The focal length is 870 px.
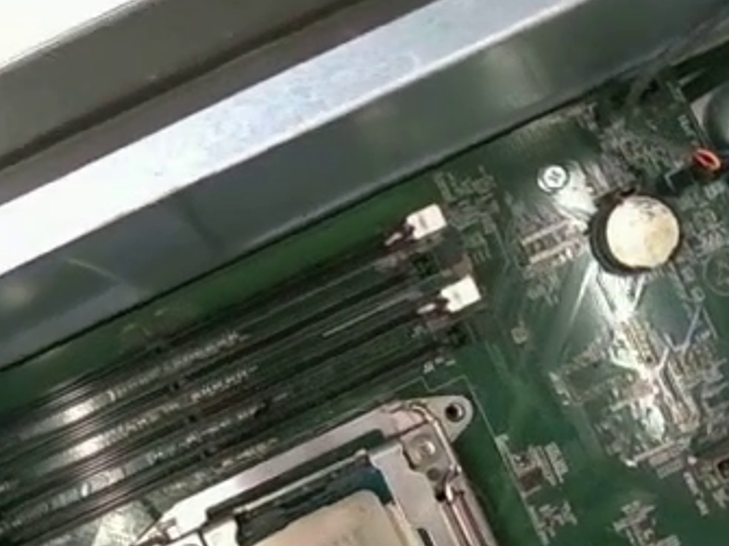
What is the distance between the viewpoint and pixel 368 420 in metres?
0.23

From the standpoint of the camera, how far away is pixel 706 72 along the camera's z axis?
0.871ft

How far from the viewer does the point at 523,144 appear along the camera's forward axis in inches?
9.65

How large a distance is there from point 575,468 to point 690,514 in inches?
1.36

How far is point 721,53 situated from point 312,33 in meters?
0.21

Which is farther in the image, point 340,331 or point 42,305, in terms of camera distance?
point 340,331

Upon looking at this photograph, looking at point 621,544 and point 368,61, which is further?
point 621,544

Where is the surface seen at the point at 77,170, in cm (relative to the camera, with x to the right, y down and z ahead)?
(-2.9, -1.1, 8.8)

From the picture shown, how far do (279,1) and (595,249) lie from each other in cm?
17.2

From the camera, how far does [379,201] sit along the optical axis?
9.41 inches

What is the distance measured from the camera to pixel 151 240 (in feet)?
0.55

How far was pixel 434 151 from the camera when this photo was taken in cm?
22.6

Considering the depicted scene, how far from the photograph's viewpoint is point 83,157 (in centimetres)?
8.8

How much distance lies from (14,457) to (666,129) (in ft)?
0.66

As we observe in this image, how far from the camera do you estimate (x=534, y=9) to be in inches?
3.66

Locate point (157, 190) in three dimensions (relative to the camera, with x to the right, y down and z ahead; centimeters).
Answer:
(-2.1, -0.8, 8.8)

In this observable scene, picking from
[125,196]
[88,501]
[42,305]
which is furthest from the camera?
[88,501]

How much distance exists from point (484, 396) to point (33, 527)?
0.421 ft

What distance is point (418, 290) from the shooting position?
0.772ft

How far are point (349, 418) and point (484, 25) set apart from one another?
0.16 meters

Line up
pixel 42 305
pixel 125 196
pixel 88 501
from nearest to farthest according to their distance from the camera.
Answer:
pixel 125 196 → pixel 42 305 → pixel 88 501

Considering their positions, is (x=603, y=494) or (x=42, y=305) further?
(x=603, y=494)

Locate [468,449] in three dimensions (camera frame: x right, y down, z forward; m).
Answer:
(0.028, 0.048, 0.237)
